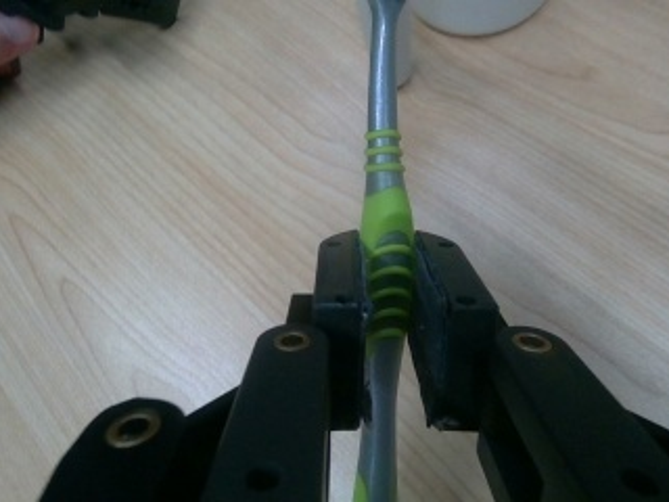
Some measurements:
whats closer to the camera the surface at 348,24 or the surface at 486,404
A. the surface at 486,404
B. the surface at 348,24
A. the surface at 486,404
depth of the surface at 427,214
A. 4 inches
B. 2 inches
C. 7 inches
C. 7 inches
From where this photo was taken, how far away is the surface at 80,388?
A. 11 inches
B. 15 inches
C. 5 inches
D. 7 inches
D. 7 inches
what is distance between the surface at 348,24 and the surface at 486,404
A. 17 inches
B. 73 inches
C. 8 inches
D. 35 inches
C. 8 inches
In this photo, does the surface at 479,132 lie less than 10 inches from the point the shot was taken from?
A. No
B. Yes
B. Yes
